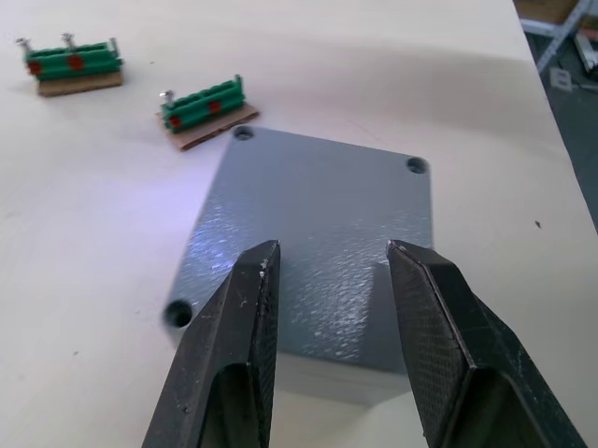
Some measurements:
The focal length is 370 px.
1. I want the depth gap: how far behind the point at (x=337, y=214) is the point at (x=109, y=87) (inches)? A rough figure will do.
4 inches
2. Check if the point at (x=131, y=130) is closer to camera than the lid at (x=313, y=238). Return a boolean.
false
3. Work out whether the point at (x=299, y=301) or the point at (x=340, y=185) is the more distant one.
the point at (x=340, y=185)
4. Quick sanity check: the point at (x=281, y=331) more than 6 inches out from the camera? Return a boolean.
false
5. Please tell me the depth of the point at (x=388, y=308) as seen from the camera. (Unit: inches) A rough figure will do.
4 inches
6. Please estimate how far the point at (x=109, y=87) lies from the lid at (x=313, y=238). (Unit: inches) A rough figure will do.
7 inches
